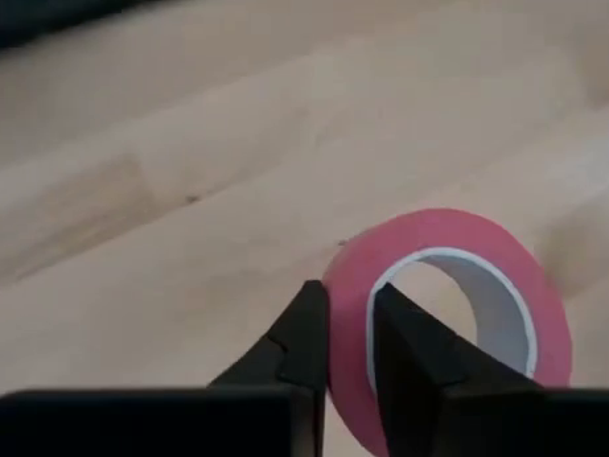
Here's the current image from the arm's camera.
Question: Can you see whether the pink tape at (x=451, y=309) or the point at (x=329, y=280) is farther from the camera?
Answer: The pink tape at (x=451, y=309).

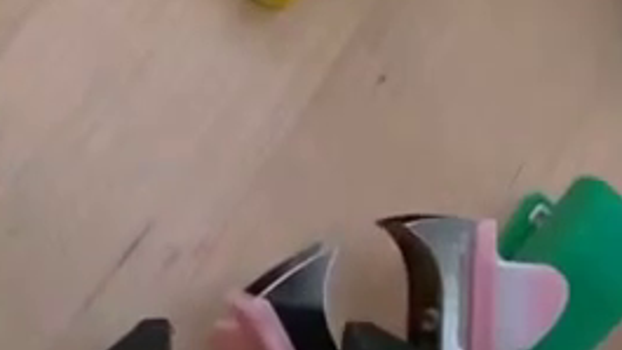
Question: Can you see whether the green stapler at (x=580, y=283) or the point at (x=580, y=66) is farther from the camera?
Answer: The point at (x=580, y=66).

